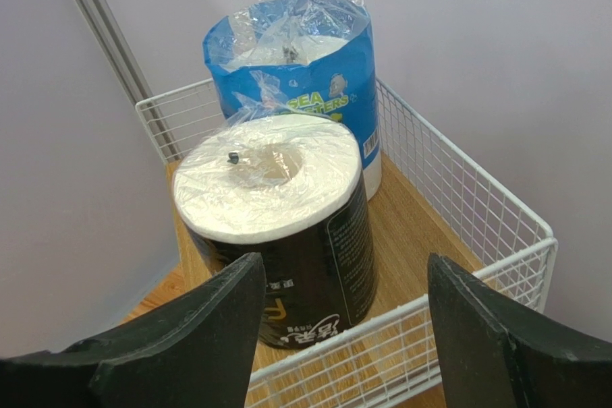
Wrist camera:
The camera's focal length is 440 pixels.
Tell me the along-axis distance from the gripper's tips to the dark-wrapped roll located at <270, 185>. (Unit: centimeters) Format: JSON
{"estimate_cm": 6.4}

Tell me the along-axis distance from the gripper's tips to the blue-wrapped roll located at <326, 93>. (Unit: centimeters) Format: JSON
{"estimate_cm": 13.8}

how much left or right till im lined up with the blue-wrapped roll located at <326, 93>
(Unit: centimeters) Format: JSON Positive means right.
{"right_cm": -1.2}

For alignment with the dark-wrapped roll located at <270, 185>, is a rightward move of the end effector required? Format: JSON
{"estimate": false}

